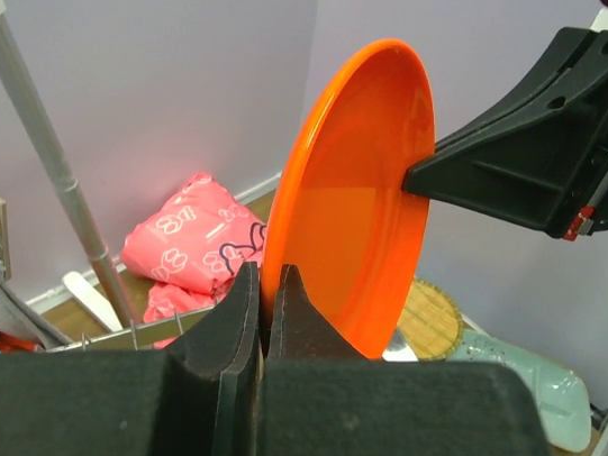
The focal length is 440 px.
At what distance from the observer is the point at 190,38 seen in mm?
631

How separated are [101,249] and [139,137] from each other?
0.848ft

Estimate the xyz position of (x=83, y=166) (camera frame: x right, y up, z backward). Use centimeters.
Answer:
(-32.5, 9.0, -63.6)

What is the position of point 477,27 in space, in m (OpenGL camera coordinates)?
(0.232, 0.269, -0.587)

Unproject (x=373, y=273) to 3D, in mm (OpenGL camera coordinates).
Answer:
(37, -24, -235)

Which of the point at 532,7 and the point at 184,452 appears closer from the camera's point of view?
the point at 184,452

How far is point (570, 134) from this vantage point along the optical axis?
22.1 cm

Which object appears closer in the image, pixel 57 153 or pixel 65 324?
pixel 57 153

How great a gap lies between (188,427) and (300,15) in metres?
0.806

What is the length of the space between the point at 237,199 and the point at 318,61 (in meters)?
0.323

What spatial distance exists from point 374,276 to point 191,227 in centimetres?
55.4

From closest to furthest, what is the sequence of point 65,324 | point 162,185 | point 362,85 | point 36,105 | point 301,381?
point 301,381 → point 362,85 → point 36,105 → point 65,324 → point 162,185

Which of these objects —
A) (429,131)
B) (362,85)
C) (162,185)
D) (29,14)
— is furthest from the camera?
(162,185)

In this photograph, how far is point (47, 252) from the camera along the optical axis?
683 millimetres

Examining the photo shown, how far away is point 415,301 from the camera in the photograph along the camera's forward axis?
789 mm

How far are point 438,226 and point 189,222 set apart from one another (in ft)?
1.473

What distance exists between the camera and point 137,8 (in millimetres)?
550

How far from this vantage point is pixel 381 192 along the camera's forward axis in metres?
0.224

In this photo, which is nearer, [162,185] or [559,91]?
[559,91]

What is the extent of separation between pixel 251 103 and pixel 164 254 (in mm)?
316

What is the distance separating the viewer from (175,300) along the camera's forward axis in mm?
682

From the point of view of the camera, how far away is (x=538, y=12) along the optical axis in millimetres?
525

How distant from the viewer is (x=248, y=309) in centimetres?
10.2
